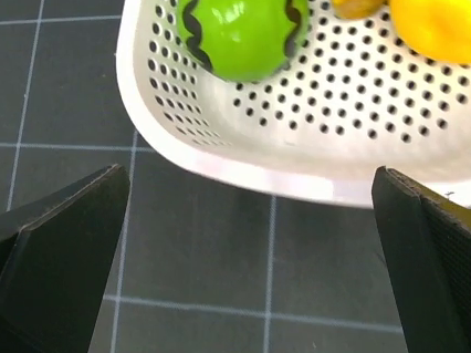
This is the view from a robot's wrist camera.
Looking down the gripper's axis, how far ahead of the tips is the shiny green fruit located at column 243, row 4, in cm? 12.2
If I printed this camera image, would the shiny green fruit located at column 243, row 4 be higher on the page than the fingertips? yes
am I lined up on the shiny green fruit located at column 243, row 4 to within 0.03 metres yes
